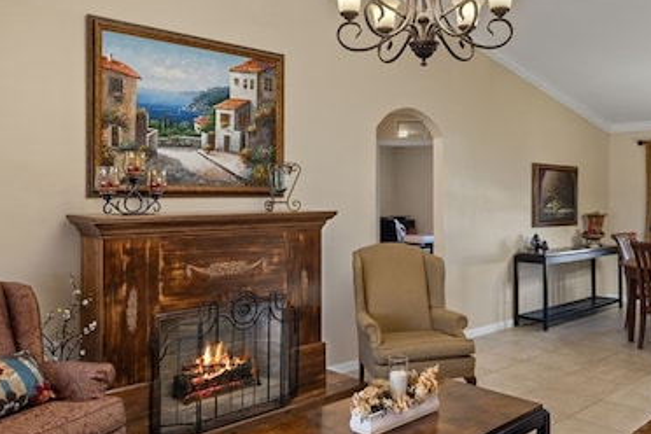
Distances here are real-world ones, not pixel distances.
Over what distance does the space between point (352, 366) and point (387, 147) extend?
594cm

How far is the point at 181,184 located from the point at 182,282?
0.66 meters

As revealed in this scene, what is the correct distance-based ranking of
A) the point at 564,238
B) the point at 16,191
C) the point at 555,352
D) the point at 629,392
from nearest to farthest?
the point at 16,191, the point at 629,392, the point at 555,352, the point at 564,238

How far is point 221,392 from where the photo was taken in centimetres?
359

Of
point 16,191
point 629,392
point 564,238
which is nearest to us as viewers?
point 16,191

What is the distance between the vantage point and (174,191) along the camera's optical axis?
12.0 ft

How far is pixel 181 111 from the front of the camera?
3710 millimetres

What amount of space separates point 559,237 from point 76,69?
213 inches

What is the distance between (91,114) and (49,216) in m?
0.60

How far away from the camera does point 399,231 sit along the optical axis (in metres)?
8.72

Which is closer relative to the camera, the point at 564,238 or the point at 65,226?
the point at 65,226

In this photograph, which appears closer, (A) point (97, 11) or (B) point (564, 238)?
(A) point (97, 11)

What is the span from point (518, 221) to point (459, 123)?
143 centimetres

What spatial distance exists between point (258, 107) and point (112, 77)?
944mm

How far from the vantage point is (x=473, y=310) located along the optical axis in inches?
219

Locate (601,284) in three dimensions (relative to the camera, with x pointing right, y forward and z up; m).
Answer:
(3.67, 7.26, -0.90)

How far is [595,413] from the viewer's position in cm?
353

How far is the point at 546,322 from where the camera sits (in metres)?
5.73

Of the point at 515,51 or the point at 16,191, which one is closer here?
the point at 16,191

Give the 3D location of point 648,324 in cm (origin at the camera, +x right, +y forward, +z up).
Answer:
(357, 598, -119)

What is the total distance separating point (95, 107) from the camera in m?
3.39

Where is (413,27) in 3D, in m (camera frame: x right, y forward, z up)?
(0.40, 2.47, 0.84)

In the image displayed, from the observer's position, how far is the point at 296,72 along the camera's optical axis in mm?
4196
